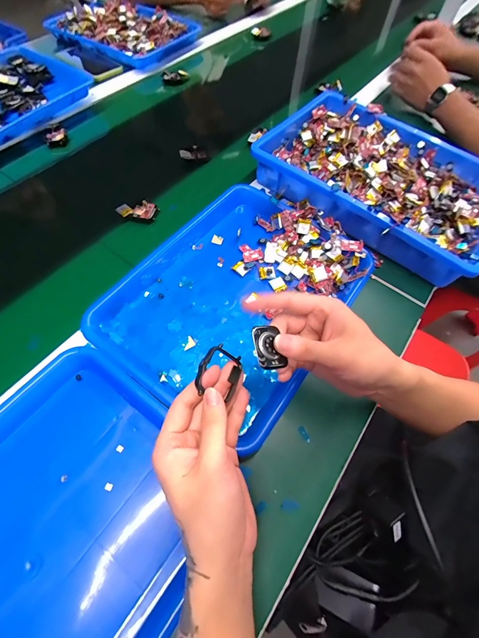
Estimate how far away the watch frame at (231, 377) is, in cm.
25.6
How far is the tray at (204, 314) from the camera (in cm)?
38.2
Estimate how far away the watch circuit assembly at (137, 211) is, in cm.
45.7
